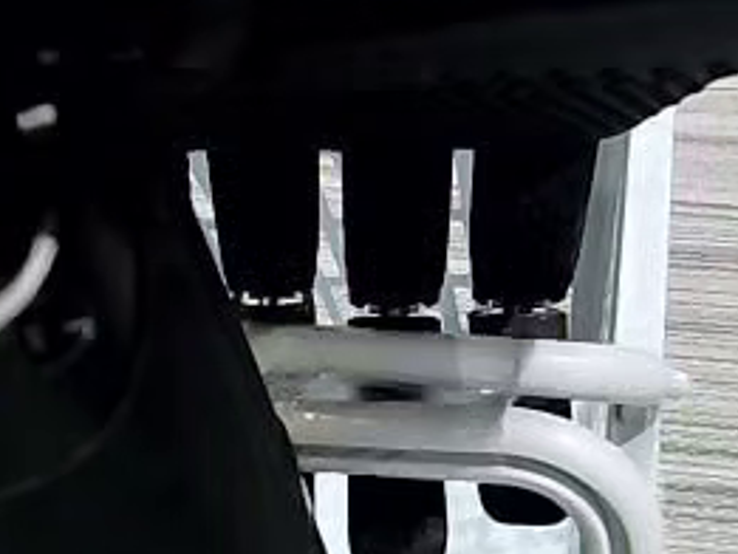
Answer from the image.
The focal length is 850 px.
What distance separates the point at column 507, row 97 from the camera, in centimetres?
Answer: 6.9
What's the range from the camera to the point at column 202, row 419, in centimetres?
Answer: 6.3
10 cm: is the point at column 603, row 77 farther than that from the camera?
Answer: no
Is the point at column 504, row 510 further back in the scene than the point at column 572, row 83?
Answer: yes
